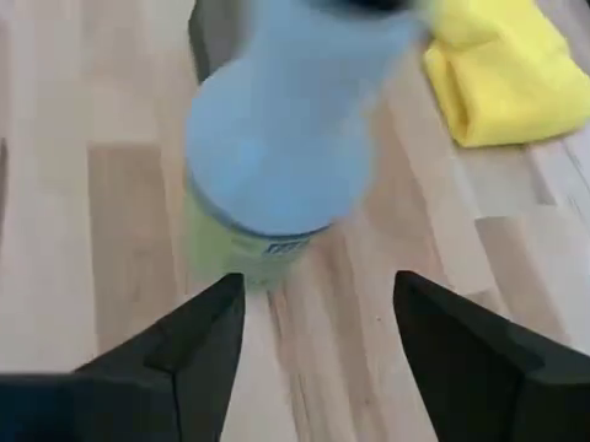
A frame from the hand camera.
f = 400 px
Q: how far is the microfiber cloth at <518, 96> off the gripper centerline, left or right? Roughly is fine.
A: 172 mm right
Q: on the wrist cam picture how far up or down is the microfiber cloth at <518, 96> from where the fingers aim
Roughly is fine.
A: 39 mm up
Q: What distance along the pointing axis separates the jaws from the microfiber cloth at <518, 96>? Roughly is fine.
A: roughly 235 mm
